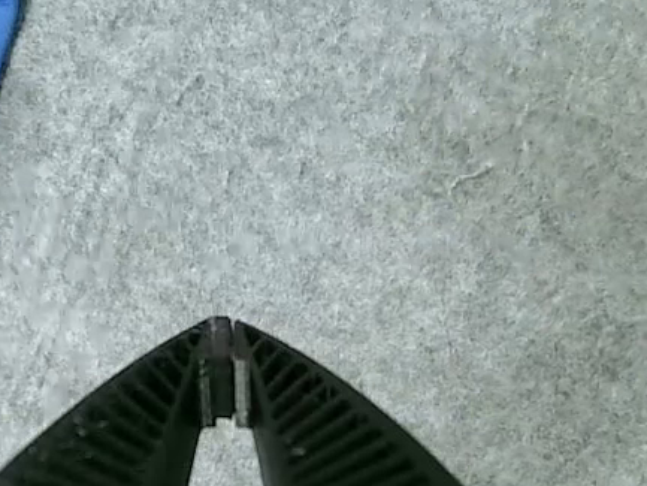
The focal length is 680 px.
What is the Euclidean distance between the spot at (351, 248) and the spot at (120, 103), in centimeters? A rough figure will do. Straight line: 10 centimeters.
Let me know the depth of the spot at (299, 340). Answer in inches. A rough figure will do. Roughly 11 inches.
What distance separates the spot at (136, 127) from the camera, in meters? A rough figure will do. 0.25 meters from the camera.
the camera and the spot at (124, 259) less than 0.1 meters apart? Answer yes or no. no
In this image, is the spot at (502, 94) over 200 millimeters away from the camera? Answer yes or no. yes
